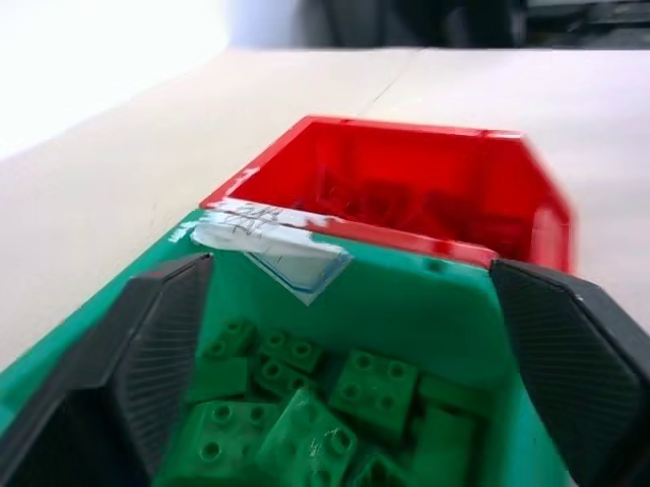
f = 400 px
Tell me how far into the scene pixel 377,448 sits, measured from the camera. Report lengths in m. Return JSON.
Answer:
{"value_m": 0.165}
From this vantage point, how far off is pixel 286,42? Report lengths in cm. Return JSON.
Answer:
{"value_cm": 85.1}
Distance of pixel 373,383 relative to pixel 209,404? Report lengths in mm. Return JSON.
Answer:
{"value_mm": 74}
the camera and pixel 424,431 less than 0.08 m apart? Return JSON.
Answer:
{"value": false}
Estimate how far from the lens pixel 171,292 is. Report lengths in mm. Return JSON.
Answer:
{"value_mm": 75}
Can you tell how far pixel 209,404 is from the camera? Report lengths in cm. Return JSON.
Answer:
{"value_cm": 17.9}
